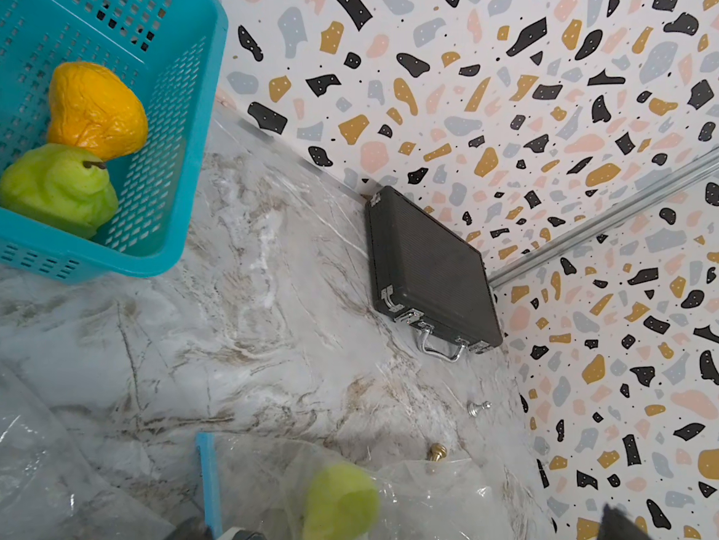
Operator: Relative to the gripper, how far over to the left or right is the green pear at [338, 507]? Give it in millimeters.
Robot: 59 left
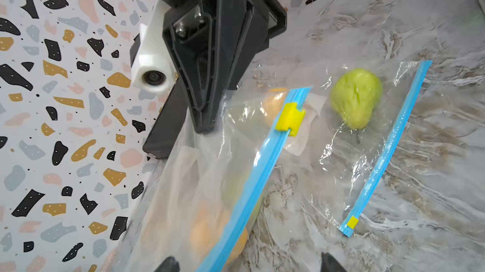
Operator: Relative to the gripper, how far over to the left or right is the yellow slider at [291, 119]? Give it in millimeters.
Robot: 21 right
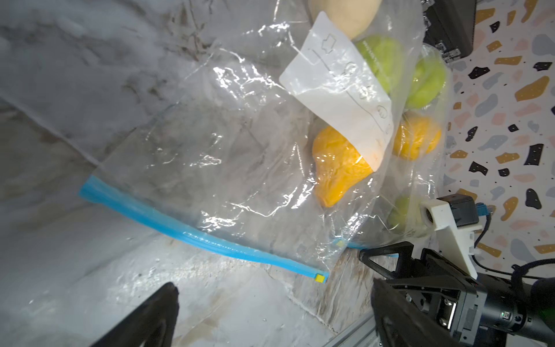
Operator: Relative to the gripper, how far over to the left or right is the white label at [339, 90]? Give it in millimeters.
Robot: 54 right
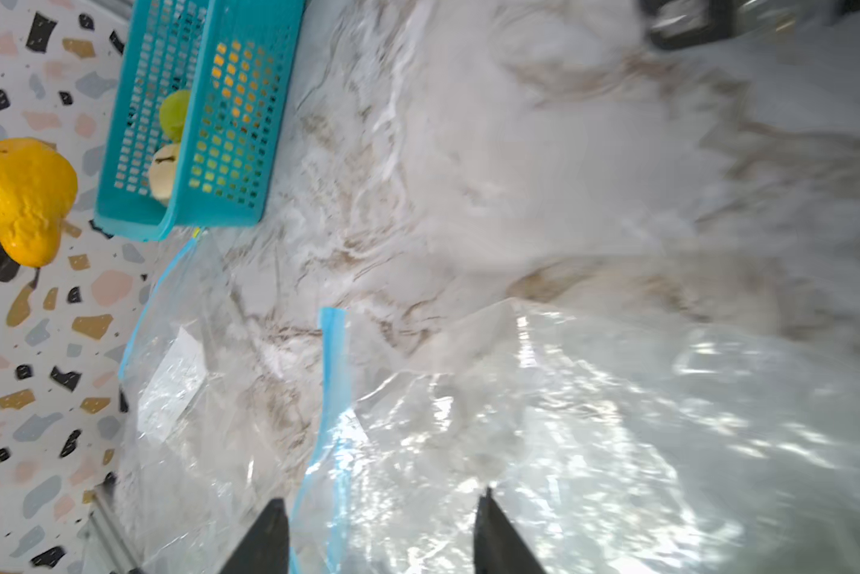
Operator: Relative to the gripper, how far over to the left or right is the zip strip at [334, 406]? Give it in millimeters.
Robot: 41 left
